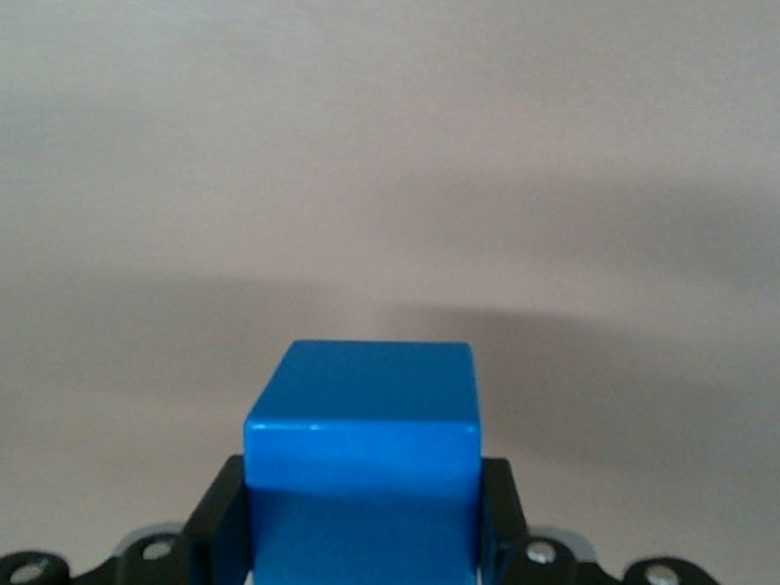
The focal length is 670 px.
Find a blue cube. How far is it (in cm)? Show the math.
Position in the image: (363, 482)
Opposite edges: (246, 482), (479, 486)
Span in pixels = sqrt((479 - 246)**2 + (486 - 482)**2) = 233 px
Physical span ~ 4.7 cm
Distance = focal length * physical span / span in pixels = 670 * 4.7 / 233 = 13.5 cm
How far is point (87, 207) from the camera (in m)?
0.265
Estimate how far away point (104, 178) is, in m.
0.262
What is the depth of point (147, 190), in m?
0.262
